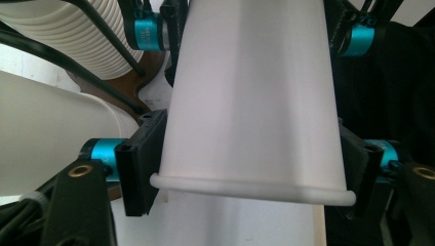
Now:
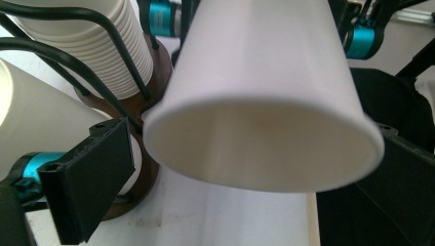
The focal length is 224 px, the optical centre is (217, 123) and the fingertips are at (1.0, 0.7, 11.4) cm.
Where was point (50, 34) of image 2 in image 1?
[21, 17]
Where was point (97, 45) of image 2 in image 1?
[75, 25]
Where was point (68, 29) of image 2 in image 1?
[40, 10]
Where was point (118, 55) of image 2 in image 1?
[101, 35]
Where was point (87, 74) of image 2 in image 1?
[66, 63]
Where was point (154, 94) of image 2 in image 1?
[148, 70]
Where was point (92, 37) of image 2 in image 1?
[67, 17]
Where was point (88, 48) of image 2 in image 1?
[66, 30]
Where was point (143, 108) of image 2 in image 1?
[139, 85]
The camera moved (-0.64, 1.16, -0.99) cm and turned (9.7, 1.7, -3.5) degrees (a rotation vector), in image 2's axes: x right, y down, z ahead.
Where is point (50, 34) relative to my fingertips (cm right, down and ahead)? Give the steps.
Same point in image 1: (21, 17)
Lens distortion: small
Without the rotation = (21, 17) rotated by (-9.7, -1.7, 3.5) degrees = (28, 47)
Disparity in x = 28 - 50 = -22 px
Pixels from centre = 28 - 217 = -189 px
Depth = (focal length * move right - pixels from centre * move ahead) / disparity = (224 * (-0.64) - (-189) * (-0.99)) / (-22) = (-143.36 - 187.11) / (-22) = -330.47 / (-22) = 15.0 cm
Right of the camera = (x - centre x) * depth / focal length = (50 - 217) * 15.0 / 224 = -11.2 cm
Down from the camera = (y - centre y) * depth / focal length = (34 - 123) * 15.0 / 224 = -6.0 cm
From the fingertips = (right, down, depth) - fingertips = (-11.2, -6.0, 15.0) - (1.0, 0.7, 11.4) = (-12.2, -6.7, 3.6) cm
Would the fingertips close on that exact spot? no
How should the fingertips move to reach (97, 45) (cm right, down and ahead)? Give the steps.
Same point in image 1: (75, 25)
Lens distortion: small
Without the rotation = (75, 25) rotated by (-9.7, -1.7, 3.5) degrees = (79, 58)
Disparity in x = 79 - 97 = -18 px
Pixels from centre = 79 - 217 = -138 px
Depth = (focal length * move right - pixels from centre * move ahead) / disparity = (224 * (-0.64) - (-138) * (-0.99)) / (-18) = (-143.36 - 136.62) / (-18) = -279.98 / (-18) = 15.6 cm
Right of the camera = (x - centre x) * depth / focal length = (97 - 217) * 15.6 / 224 = -8.4 cm
Down from the camera = (y - centre y) * depth / focal length = (45 - 123) * 15.6 / 224 = -5.4 cm
From the fingertips = (right, down, depth) - fingertips = (-8.4, -5.4, 15.6) - (1.0, 0.7, 11.4) = (-9.4, -6.1, 4.2) cm
Would the fingertips close on that exact spot? no
